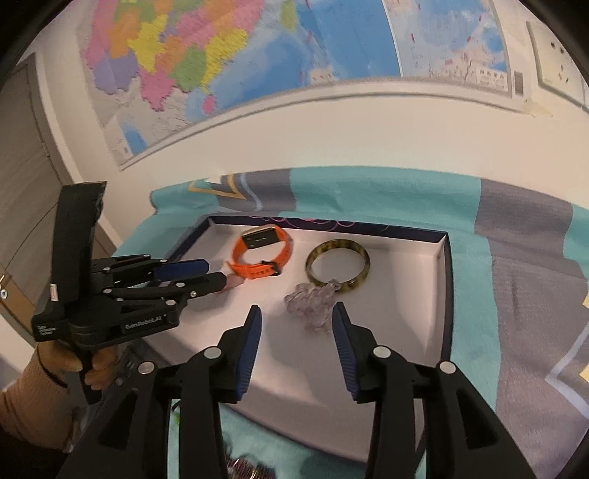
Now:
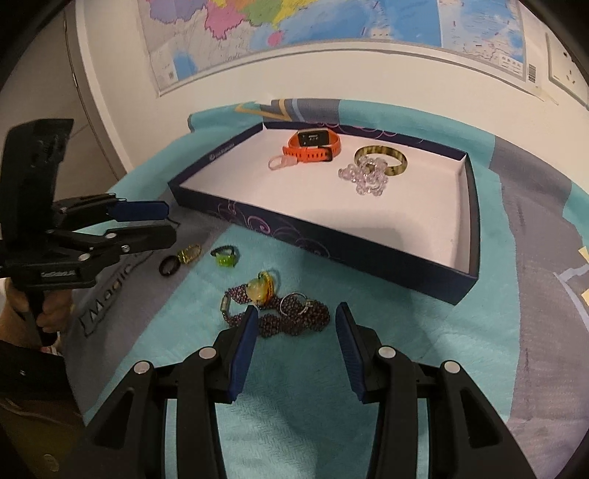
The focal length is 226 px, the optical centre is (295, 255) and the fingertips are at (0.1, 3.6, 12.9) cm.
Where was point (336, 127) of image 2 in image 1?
[283, 221]
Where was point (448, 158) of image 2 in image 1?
[421, 242]
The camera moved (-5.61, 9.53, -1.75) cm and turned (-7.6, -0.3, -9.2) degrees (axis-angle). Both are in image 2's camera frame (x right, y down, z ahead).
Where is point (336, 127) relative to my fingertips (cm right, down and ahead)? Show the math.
In image 1: (283, 221)
Lens distortion: too large to triangulate
Depth by eye ~ 25.7 cm
Right of the camera ~ 5.3 cm
Down from the camera ~ -16.6 cm
From the fingertips = (right, down, depth) - fingertips = (5.3, -16.6, 25.7) - (0.1, 3.6, 12.9) = (5.2, -20.2, 12.8) cm
Is that point where the fingertips would close? no
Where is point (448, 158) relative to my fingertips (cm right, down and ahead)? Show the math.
In image 1: (421, 242)
Lens distortion: too large to triangulate
Depth by eye ~ 20.0 cm
Right of the camera ~ 17.6 cm
Down from the camera ~ -11.2 cm
From the fingertips = (right, down, depth) - fingertips = (17.6, -11.2, 20.0) - (0.1, 3.6, 12.9) = (17.5, -14.8, 7.1) cm
Is that point where the fingertips would close? no
